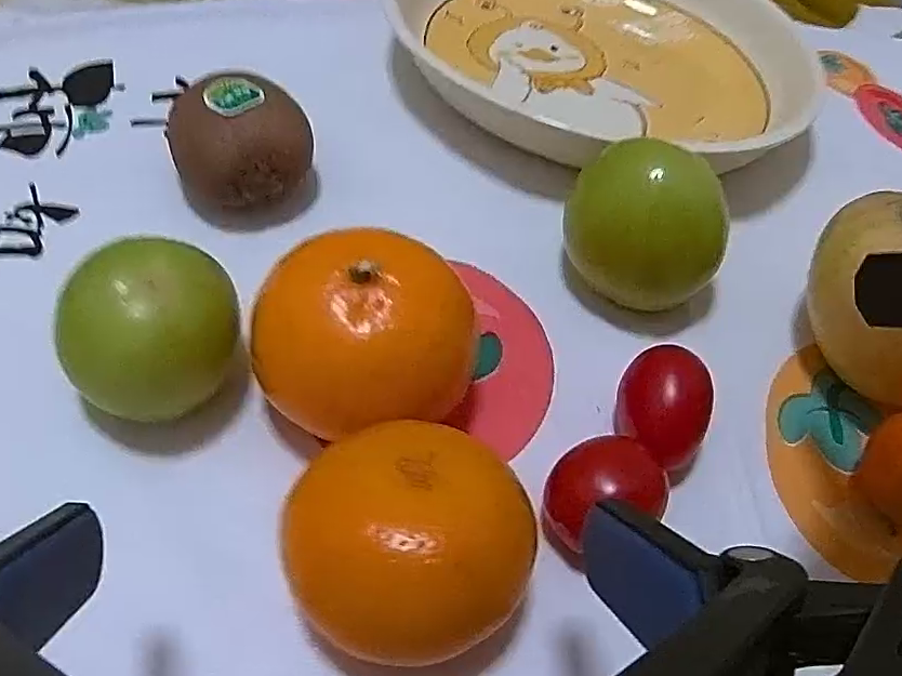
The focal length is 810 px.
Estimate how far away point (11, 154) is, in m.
0.313
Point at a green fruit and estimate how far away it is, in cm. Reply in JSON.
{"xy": [146, 327], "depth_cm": 20.3}
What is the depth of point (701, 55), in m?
0.352
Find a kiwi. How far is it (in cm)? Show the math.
Position in the image: (240, 157)
Endpoints: (175, 166), (307, 115)
Span in the image = sqrt((307 - 175)^2 + (166 - 115)^2) = 142 px
True span ≈ 4.9 cm
Distance from the camera = focal length * true span / span in the image = 810 * 4.9 / 142 = 28.0 cm
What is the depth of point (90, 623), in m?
0.194
